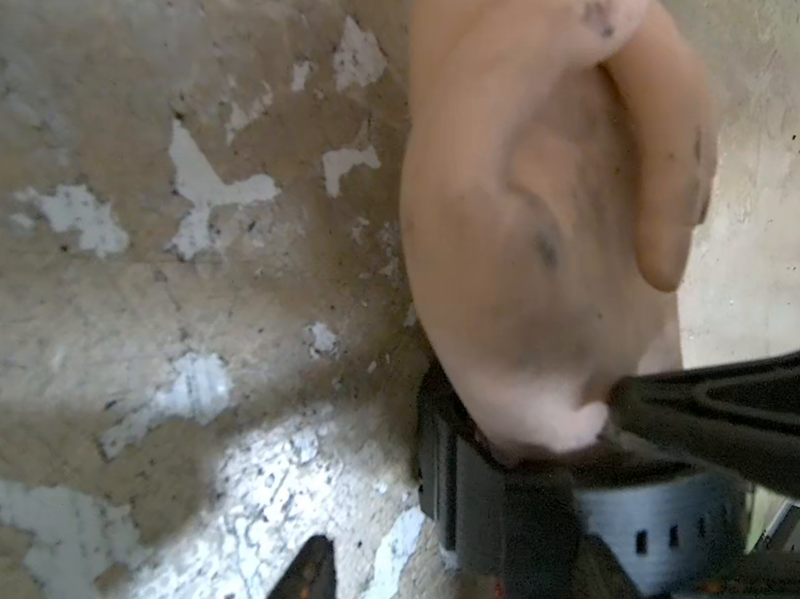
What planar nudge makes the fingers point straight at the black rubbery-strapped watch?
right 11 mm; up 1 mm
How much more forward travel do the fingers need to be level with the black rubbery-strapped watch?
9 mm
